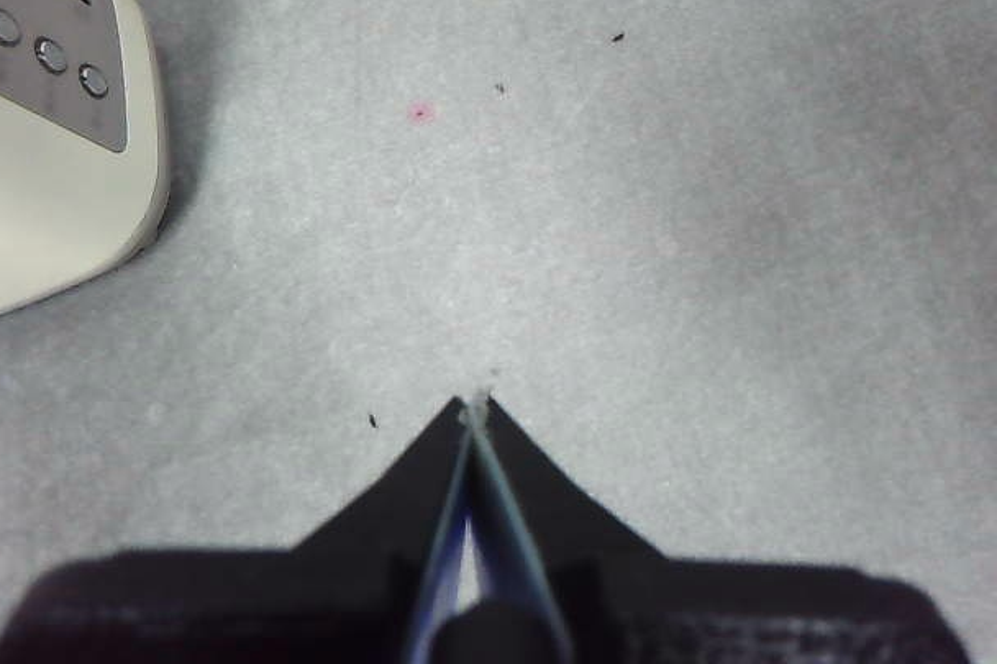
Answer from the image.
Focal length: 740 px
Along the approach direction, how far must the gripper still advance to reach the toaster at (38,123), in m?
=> about 0.147 m
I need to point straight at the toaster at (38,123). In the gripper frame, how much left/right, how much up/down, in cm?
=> left by 15.7 cm; up by 2.5 cm
